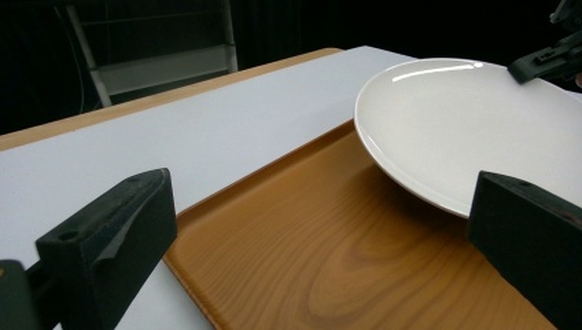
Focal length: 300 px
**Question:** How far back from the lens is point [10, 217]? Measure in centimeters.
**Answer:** approximately 24.9 cm

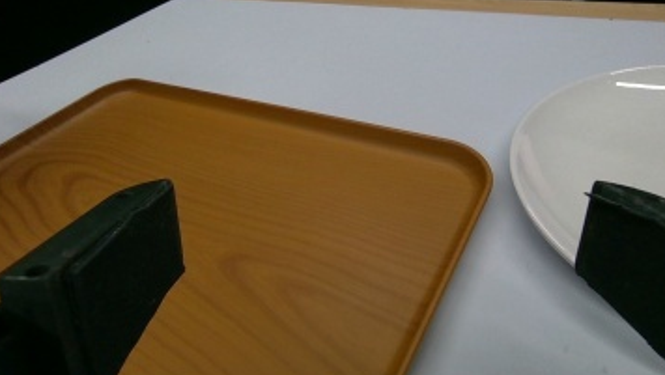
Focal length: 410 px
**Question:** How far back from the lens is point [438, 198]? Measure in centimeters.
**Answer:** approximately 22.3 cm

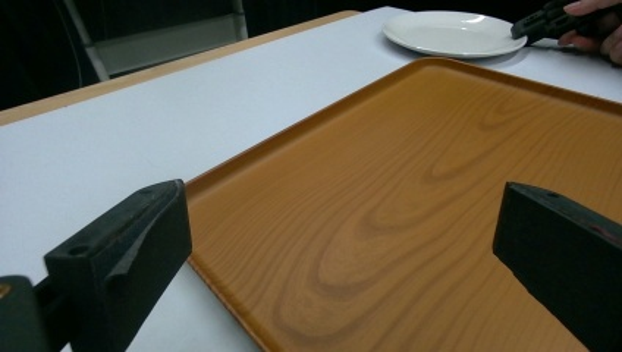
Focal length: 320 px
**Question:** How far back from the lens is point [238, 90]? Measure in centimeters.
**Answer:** approximately 38.2 cm

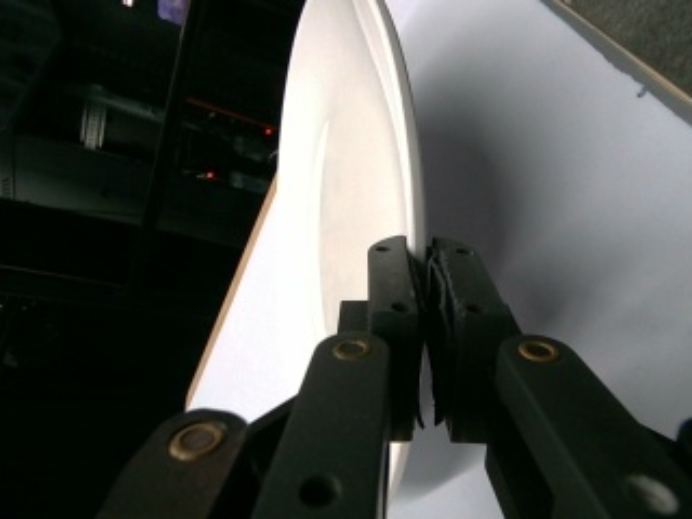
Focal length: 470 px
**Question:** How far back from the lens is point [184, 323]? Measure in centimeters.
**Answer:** approximately 161.8 cm

